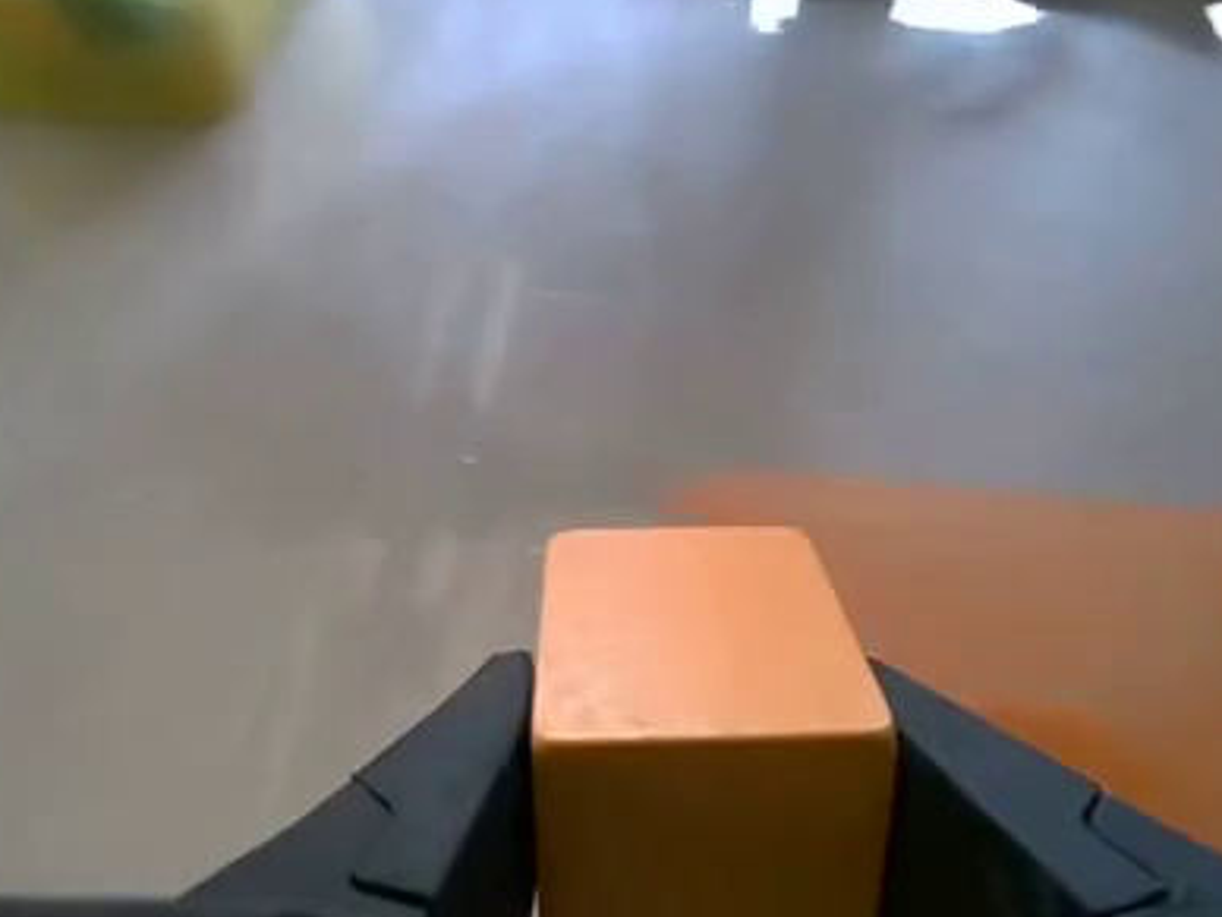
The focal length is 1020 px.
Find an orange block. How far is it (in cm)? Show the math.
Pixel: (700, 669)
Edge pixels: (536, 809), (889, 809)
Size in pixels = 889 − 536 = 353 px
Physical size ≈ 3.0 cm
Depth = focal length × physical size / size in pixels = 1020 × 3.0 / 353 = 8.7 cm
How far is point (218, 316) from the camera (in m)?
0.321
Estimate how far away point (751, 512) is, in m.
0.278
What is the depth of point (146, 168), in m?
0.362
